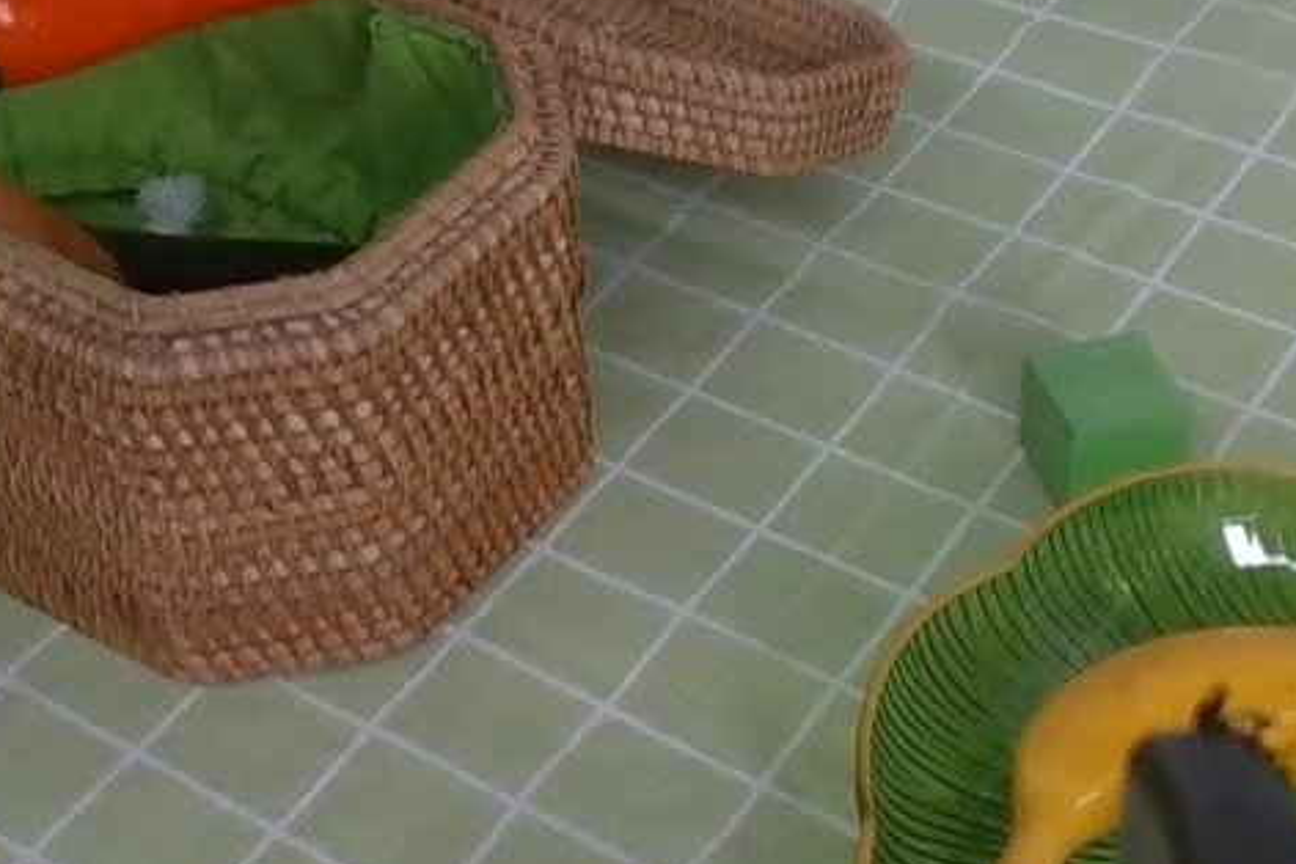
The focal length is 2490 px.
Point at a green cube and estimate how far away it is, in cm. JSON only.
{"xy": [1102, 397], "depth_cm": 68.4}
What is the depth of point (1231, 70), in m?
0.857
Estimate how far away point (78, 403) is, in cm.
60.4
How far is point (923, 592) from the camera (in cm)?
68.1
